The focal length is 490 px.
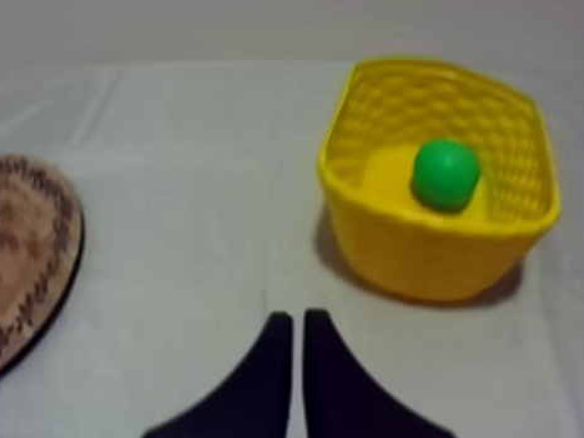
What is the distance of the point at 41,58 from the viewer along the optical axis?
620 millimetres

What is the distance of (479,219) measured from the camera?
16.90 inches

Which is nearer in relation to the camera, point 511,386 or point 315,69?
point 511,386

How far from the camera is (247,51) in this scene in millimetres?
626

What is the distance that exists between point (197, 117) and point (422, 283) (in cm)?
32.4

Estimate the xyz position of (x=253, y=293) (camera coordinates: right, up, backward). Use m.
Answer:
(-0.030, -0.058, -0.374)

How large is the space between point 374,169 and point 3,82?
552mm

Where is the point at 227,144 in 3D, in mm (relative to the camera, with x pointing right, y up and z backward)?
(-68, 78, -503)

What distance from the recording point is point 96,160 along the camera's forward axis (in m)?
0.485

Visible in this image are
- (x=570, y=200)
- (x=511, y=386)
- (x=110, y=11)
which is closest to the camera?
(x=511, y=386)

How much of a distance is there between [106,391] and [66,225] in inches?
6.55

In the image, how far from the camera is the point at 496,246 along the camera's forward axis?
29.6 centimetres

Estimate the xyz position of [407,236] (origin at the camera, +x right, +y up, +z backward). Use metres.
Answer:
(0.073, -0.011, -0.302)

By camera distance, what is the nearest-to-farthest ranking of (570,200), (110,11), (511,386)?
1. (511,386)
2. (570,200)
3. (110,11)

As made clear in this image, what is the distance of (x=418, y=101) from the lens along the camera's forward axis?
1.505ft

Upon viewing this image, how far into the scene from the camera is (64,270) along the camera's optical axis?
1.217 ft

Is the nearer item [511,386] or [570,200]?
[511,386]

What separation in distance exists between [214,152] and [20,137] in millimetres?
252

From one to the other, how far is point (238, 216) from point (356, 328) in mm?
148

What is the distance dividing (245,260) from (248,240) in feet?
0.073

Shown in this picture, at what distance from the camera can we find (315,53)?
0.627 m

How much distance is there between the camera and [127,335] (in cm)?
34.3
